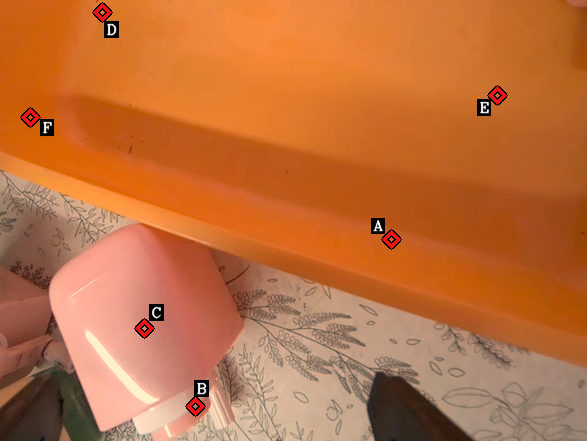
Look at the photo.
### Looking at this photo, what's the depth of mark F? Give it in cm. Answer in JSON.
{"answer_cm": 17.9}

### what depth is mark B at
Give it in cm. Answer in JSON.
{"answer_cm": 13.2}

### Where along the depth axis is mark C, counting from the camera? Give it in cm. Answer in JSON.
{"answer_cm": 12.4}

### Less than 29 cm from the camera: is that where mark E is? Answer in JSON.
{"answer": true}

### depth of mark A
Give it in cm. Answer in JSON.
{"answer_cm": 19.3}

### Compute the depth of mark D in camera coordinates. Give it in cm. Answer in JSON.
{"answer_cm": 21.0}

